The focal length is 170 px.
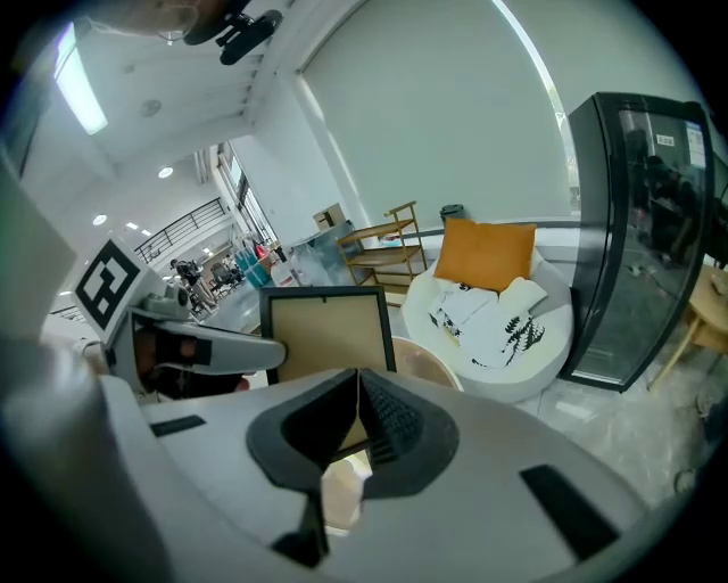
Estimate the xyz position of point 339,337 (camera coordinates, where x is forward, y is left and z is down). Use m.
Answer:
(0.184, 0.025, 0.058)

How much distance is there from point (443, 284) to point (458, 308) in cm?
19.7

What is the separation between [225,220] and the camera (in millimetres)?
5615

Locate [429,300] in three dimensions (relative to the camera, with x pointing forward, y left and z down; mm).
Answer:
(976, -395, 89)

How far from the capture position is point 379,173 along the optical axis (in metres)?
1.38

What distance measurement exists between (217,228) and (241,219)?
4.355 feet

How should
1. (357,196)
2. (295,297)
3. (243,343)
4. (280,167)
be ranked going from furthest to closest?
(280,167) → (357,196) → (295,297) → (243,343)

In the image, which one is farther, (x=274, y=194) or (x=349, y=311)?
(x=274, y=194)

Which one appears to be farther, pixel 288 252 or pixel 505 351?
pixel 288 252

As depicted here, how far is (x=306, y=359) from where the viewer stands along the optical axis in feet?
0.53

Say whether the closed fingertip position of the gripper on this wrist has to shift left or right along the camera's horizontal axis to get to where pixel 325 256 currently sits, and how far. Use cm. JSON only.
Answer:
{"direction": "left", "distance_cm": 31.8}

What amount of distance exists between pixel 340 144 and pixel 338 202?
0.59 meters

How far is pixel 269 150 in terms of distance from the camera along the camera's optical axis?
1818 millimetres

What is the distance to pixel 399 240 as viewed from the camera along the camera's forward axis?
5.362 feet

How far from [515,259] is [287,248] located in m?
2.71

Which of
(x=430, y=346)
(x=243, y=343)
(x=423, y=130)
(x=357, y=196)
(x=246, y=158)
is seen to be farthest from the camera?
(x=246, y=158)

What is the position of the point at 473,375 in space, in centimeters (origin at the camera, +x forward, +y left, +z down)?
(59.0, -46.0, 37.3)

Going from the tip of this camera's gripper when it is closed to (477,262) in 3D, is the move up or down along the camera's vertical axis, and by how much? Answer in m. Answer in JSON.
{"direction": "up", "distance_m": 0.178}

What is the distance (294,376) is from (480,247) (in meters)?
1.04

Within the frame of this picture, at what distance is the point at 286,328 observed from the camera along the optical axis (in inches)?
6.28

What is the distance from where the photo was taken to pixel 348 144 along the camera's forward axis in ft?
4.44

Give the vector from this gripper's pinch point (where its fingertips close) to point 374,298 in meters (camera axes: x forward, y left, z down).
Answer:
(0.106, -0.022, -0.036)

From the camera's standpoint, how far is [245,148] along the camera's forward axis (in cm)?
214.3

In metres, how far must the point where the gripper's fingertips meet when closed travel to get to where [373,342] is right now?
0.10

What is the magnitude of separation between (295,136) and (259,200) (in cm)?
200.0

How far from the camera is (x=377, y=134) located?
1.15 m

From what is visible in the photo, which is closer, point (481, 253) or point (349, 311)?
point (349, 311)
